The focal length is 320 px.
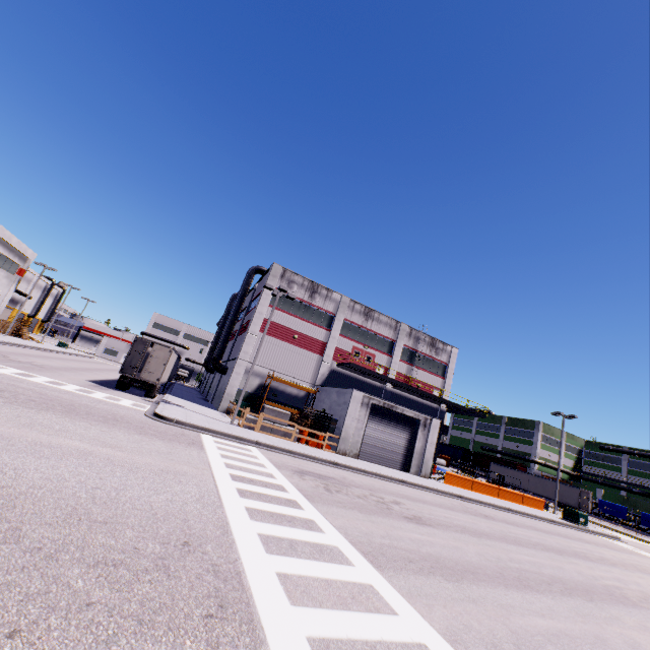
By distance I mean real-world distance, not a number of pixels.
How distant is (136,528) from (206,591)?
70.7 inches

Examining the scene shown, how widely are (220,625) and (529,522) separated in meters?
25.3

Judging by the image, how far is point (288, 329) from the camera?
32.2 m

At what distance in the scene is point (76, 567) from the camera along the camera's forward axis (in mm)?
3877

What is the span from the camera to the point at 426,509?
14.7m

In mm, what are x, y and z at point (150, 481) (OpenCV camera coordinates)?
(-3967, 3574, 7402)

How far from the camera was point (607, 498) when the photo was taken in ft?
202

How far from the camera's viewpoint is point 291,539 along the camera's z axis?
262 inches

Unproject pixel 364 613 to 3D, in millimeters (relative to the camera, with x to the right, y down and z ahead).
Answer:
(577, 4265, 4797)

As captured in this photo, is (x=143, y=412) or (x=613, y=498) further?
(x=613, y=498)

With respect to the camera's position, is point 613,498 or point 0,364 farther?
point 613,498

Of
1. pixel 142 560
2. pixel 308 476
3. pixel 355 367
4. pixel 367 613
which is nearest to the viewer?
pixel 142 560

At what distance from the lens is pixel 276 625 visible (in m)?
3.97

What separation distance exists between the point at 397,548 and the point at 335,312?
27.4 m

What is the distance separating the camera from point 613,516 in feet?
194

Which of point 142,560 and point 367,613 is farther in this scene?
point 367,613

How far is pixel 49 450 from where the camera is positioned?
24.2 feet

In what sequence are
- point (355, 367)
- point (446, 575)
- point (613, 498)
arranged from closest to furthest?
point (446, 575), point (355, 367), point (613, 498)

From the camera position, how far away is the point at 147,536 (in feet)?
16.6

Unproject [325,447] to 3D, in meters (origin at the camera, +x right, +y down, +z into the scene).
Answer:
(0.04, 8.92, 23.69)

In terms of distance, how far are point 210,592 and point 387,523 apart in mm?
7487

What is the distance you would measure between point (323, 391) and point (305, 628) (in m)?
26.4

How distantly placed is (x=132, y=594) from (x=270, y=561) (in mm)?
2374
